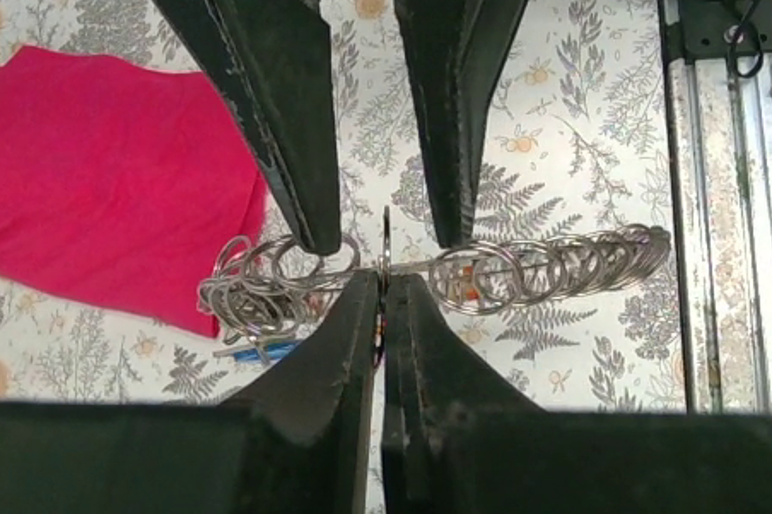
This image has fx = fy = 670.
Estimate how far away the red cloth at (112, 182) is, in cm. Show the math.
True span ≈ 21.3 cm
Edge pixels: (73, 297), (150, 73)
Span in pixels = √((150 - 73)² + (297 - 73)²) = 237 px
Distance from the camera = focal length · true span / span in pixels = 670 · 21.3 / 237 = 60.2 cm
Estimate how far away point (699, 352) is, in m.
0.471
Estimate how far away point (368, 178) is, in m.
0.552
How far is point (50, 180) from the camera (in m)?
0.604
